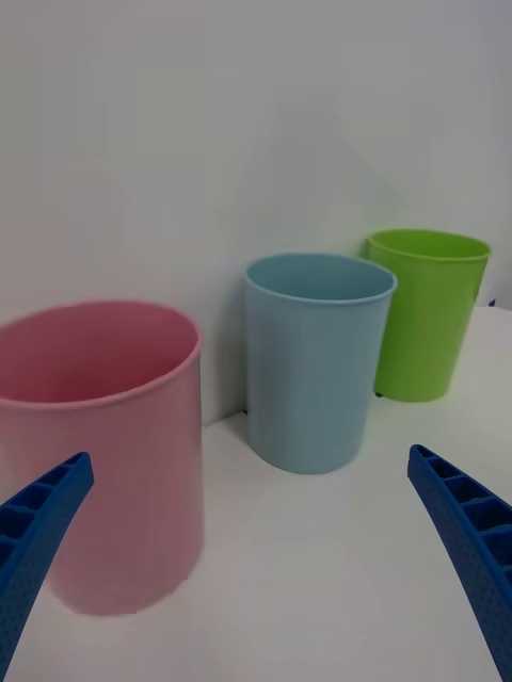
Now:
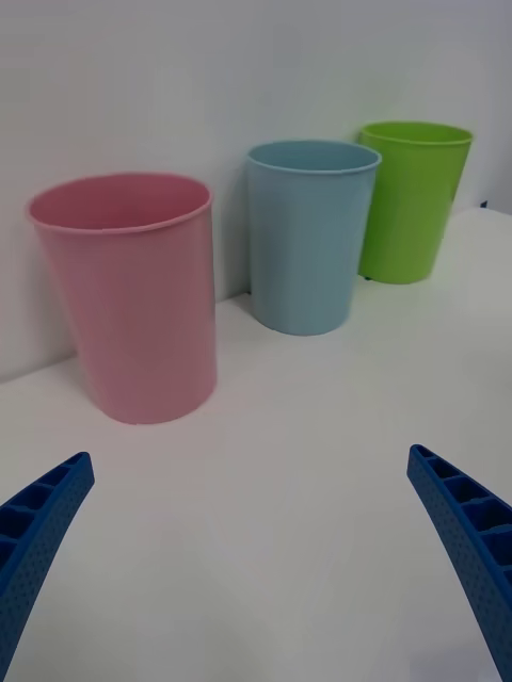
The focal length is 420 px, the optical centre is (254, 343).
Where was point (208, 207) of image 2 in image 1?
[196, 355]
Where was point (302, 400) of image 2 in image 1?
[309, 575]
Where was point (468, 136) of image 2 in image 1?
[486, 251]
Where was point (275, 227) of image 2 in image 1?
[277, 356]
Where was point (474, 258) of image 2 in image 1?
[492, 369]
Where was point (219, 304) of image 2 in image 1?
[209, 429]
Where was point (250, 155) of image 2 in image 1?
[247, 273]
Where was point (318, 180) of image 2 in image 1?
[327, 310]
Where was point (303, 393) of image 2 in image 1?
[311, 564]
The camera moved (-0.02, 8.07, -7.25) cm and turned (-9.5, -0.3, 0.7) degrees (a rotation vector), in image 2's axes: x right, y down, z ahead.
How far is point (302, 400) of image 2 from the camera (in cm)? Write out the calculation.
In image 1: (309, 575)
Lens distortion: small
Without the rotation = (309, 575) rotated by (9.5, 0.3, -0.7) degrees = (309, 491)
Disparity in y = 491 - 400 = 91 px
Pixels from centre = 491 - 343 = 148 px
Depth = (focal length * move down - pixels from centre * move ahead) / disparity = (420 * 8.07 - 148 * (-7.25)) / 91 = (3389.4 - (-1073)) / 91 = 4462.4 / 91 = 49.0 cm
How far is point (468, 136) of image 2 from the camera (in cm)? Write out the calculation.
In image 1: (486, 251)
Lens distortion: small
Without the rotation = (486, 251) rotated by (9.5, 0.3, -0.7) degrees = (500, 171)
Disparity in y = 171 - 136 = 35 px
Pixels from centre = 171 - 343 = -172 px
Depth = (focal length * move down - pixels from centre * move ahead) / disparity = (420 * 8.07 - (-172) * (-7.25)) / 35 = (3389.4 - 1247) / 35 = 2142.4 / 35 = 61.2 cm
